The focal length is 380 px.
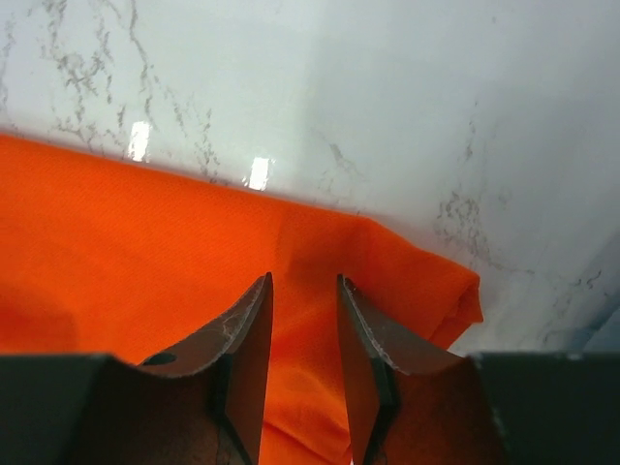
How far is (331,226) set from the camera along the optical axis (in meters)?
0.15

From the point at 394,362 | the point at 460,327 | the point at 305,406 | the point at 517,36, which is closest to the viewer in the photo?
the point at 394,362

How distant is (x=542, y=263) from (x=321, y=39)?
0.12 meters

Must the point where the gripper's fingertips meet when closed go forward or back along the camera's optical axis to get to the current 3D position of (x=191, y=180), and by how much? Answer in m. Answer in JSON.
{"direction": "forward", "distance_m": 0.020}

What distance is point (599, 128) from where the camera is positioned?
0.12m

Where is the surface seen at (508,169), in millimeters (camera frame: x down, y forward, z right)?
(-23, 136, 72)

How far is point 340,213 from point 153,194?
0.286 ft

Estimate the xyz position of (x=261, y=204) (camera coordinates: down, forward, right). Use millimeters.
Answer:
(-12, 162, -20)

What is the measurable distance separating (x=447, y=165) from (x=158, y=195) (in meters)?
0.12

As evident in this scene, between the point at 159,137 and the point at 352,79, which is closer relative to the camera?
the point at 352,79

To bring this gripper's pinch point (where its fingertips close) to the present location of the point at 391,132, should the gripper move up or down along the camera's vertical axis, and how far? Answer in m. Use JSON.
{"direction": "up", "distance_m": 0.059}

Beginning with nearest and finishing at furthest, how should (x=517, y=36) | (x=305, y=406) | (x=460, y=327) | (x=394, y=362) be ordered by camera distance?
(x=394, y=362) < (x=517, y=36) < (x=460, y=327) < (x=305, y=406)

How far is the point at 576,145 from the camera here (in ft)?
0.42

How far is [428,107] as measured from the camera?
13.9 centimetres

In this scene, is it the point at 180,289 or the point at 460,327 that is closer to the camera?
the point at 460,327

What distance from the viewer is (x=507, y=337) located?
0.15 m

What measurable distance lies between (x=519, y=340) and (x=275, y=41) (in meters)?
0.15

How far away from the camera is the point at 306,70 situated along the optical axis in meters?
0.15

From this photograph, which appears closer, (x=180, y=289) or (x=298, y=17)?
(x=298, y=17)

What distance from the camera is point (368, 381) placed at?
0.07 metres

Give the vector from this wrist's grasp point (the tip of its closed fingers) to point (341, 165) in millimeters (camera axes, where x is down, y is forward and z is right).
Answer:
(-48, 3, 15)

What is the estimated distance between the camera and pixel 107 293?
19.4 cm

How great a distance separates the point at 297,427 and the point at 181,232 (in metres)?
0.10

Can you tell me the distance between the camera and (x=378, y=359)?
7.3cm

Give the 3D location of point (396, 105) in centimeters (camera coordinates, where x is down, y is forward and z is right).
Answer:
(-4.8, 14.2, 3.3)

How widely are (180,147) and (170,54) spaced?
4.0 centimetres

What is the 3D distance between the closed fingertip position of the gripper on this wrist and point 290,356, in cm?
3.8
